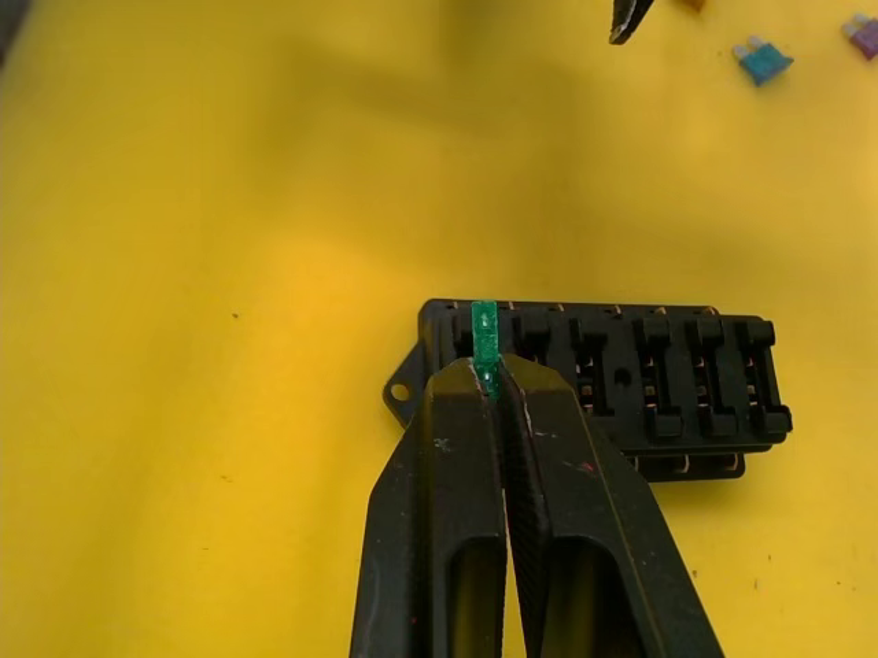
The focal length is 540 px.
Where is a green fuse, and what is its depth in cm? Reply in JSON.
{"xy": [482, 331], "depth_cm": 9.9}
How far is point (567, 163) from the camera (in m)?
0.174
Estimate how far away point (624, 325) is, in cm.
14.2
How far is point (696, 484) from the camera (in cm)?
15.2
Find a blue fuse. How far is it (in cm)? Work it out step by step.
Position in the image: (763, 59)
Edge pixels: (749, 42), (777, 75)
Size in the image = √((777 − 749)² + (75 − 42)²) = 43 px
Actual size ≈ 1.7 cm
Depth = focal length × actual size / size in the image = 540 × 1.7 / 43 = 21.3 cm
